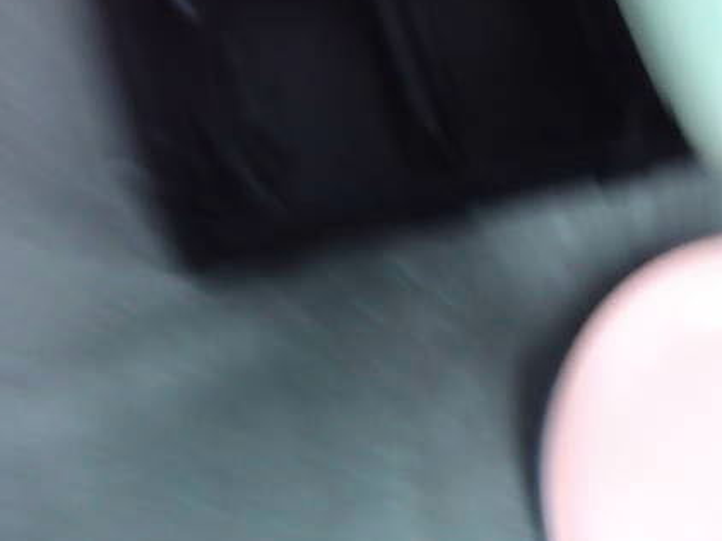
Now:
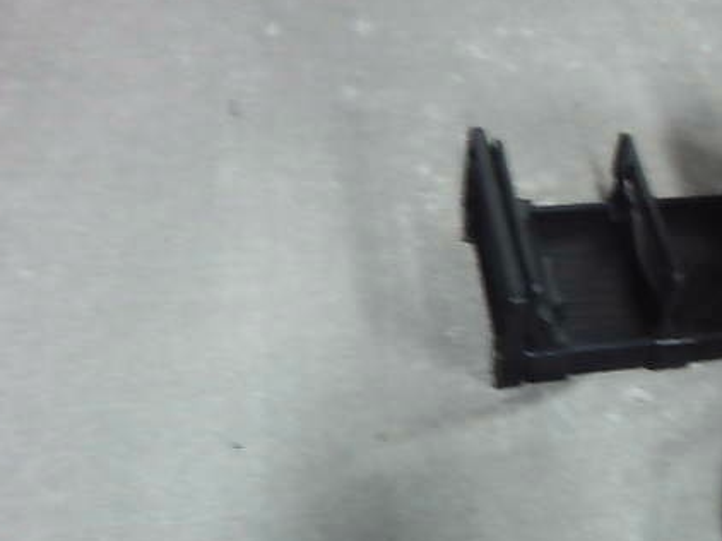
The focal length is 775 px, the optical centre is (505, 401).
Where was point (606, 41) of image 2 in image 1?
out of view
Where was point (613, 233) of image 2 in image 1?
[353, 4]
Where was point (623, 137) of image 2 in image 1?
out of view
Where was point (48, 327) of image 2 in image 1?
out of view
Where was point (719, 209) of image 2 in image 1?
out of view
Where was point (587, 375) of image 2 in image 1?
[325, 248]
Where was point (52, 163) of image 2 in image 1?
out of view
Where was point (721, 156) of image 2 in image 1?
out of view
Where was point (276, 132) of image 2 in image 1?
out of view
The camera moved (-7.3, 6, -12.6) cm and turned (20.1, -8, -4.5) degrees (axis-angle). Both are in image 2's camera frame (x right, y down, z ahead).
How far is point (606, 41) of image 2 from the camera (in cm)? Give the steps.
Same point in image 1: out of view, so can't triangulate
Depth by eye ≈ 58.6 cm
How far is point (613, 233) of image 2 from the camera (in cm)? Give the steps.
Same point in image 1: (353, 4)
Lens distortion: small
Corrected for the turn = (353, 4) rotated by (-20.1, 8, 4.5) degrees = (492, 304)
Parallax in x = 492 - 613 = -121 px
Pixels from centre = 492 - 505 = -13 px
Depth = (focal length * move right - pixels from centre * move ahead) / parallax = (775 * (-7.3) - (-13) * (-12.6)) / (-121) = (-5657.5 - 163.8) / (-121) = -5821.3 / (-121) = 48.1 cm
